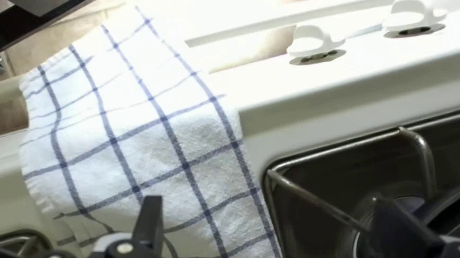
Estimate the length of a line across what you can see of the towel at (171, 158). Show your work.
True size ≈ 14.6 cm
Edges: (53, 218), (239, 125)
Size in pixels = √((239 - 53)² + (218 - 125)²) = 208 px
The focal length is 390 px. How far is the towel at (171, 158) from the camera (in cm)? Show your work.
Depth = focal length · true size / size in pixels = 390 · 14.6 / 208 = 27.4 cm
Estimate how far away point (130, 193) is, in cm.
26.8
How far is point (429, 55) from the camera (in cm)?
28.1
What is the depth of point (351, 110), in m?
0.287
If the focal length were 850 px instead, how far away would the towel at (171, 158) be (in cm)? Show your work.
Depth = focal length · true size / size in pixels = 850 · 14.6 / 208 = 59.7 cm
